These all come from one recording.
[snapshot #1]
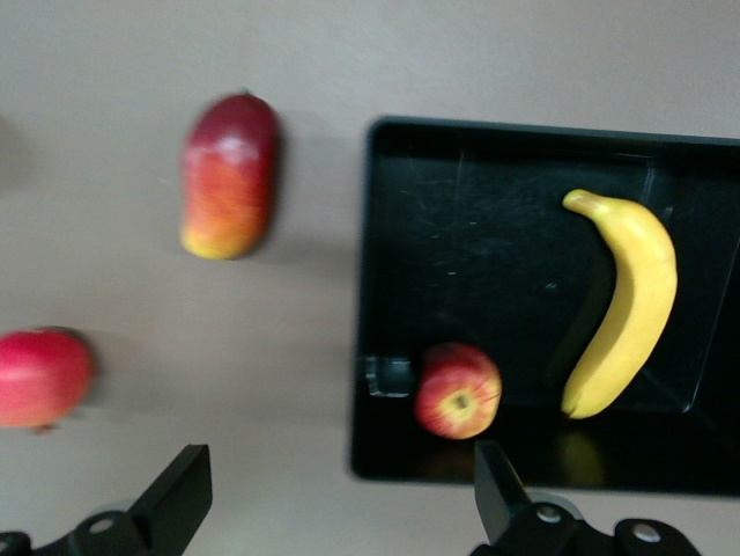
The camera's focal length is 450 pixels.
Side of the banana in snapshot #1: right.
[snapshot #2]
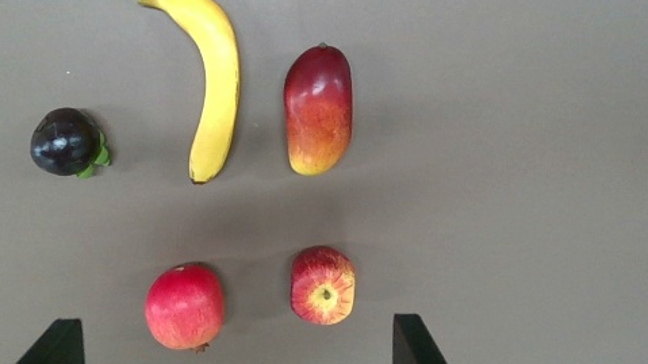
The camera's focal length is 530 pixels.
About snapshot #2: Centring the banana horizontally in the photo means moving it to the right.
